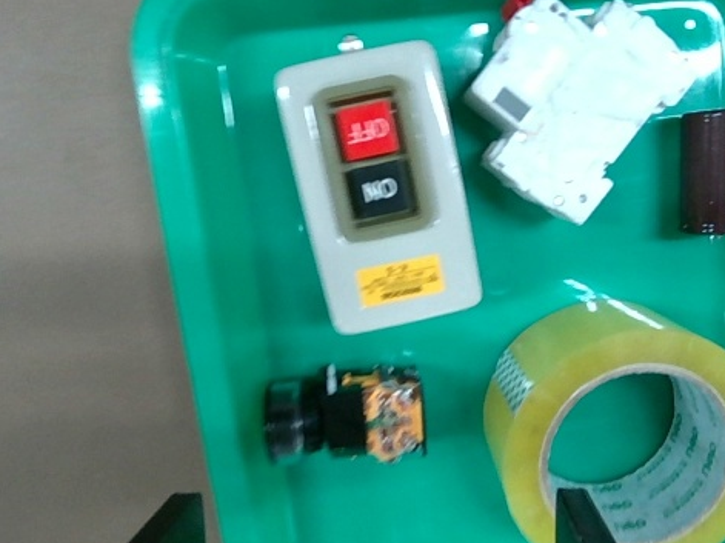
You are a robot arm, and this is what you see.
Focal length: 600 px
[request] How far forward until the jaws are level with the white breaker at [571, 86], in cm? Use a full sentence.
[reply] In the pointing direction, the distance still to close between the jaws and the white breaker at [571, 86] is 6.9 cm.
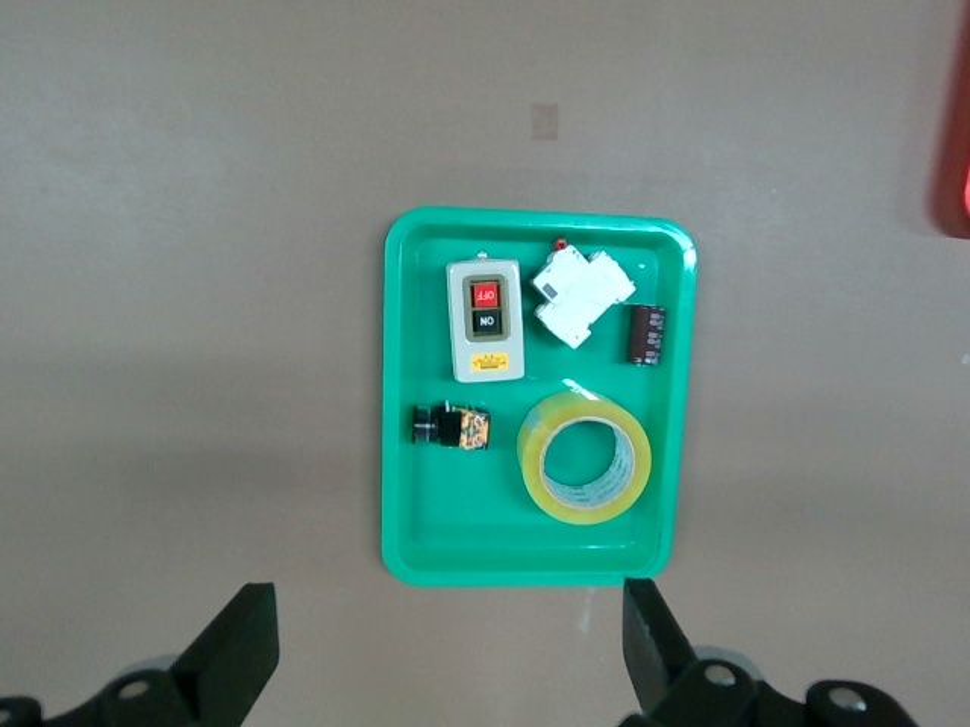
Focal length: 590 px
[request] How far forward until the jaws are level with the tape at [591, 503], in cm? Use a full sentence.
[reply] In the pointing direction, the distance still to close between the jaws and the tape at [591, 503] is 34.4 cm.
